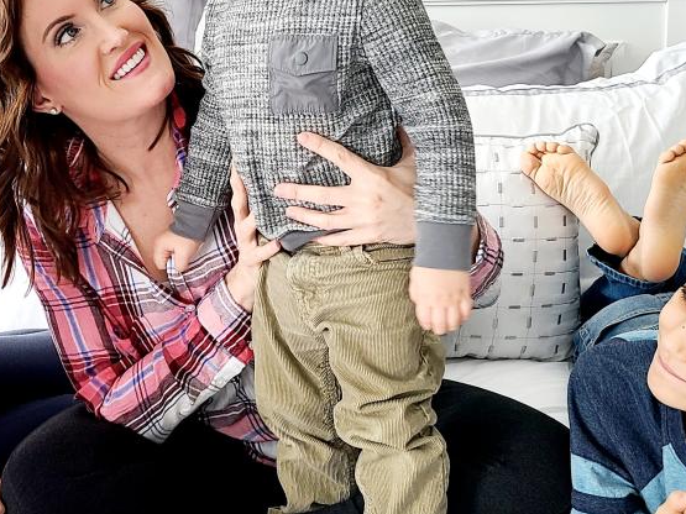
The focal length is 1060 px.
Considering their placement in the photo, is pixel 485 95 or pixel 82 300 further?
pixel 485 95

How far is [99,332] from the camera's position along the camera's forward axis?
4.43 ft

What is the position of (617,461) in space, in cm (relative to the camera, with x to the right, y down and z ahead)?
(29, 21, 119)

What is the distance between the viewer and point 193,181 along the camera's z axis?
1328 millimetres

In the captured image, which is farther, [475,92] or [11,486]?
[475,92]

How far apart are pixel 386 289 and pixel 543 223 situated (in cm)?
54

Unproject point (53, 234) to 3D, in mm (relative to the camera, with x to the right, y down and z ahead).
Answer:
(-362, -28, 1305)

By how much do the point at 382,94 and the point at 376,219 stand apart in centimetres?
15

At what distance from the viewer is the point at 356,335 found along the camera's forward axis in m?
1.19

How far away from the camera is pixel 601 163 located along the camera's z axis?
1.90m

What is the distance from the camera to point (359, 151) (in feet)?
4.06

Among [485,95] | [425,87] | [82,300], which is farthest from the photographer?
[485,95]

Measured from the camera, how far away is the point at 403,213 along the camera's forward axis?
1.19 meters

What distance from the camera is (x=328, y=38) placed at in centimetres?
115

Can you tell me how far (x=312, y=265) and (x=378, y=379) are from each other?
15 centimetres

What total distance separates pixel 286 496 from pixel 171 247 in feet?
1.08

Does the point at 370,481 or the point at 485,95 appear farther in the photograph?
the point at 485,95

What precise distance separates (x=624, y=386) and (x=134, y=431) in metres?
0.58

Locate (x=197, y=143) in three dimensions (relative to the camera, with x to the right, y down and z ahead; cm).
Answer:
(-18, -14, 132)

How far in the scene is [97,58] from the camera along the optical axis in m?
1.24

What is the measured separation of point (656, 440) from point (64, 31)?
811 millimetres

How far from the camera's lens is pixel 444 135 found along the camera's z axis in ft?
3.72

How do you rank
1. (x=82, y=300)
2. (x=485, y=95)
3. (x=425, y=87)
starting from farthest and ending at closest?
(x=485, y=95) > (x=82, y=300) > (x=425, y=87)
